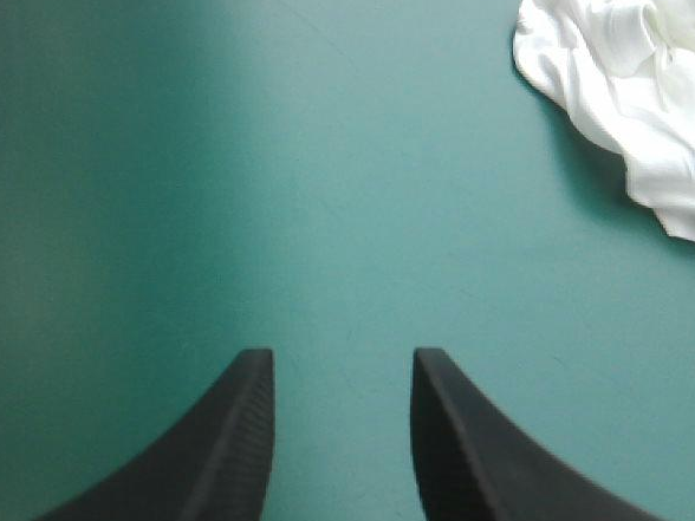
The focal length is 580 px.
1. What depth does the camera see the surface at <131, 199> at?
The surface at <131, 199> sits 35.3 centimetres from the camera.
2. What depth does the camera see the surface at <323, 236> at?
The surface at <323, 236> sits 35.0 centimetres from the camera.
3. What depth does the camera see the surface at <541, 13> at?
The surface at <541, 13> sits 45.5 centimetres from the camera.
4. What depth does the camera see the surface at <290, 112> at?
The surface at <290, 112> sits 40.1 centimetres from the camera.
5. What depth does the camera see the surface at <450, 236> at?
The surface at <450, 236> sits 35.6 centimetres from the camera.
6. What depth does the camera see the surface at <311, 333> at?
The surface at <311, 333> sits 31.7 centimetres from the camera.
